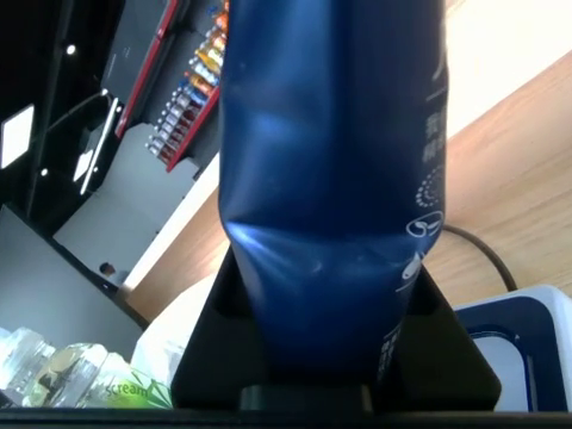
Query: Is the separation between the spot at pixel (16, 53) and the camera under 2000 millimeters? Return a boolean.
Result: False
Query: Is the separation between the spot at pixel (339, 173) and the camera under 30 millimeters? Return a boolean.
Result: False
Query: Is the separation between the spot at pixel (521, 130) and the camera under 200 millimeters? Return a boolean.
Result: False
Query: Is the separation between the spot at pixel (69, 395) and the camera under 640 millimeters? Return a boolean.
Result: True
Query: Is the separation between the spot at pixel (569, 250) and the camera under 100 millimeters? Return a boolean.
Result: False
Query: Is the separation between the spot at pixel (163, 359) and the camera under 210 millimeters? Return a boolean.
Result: False
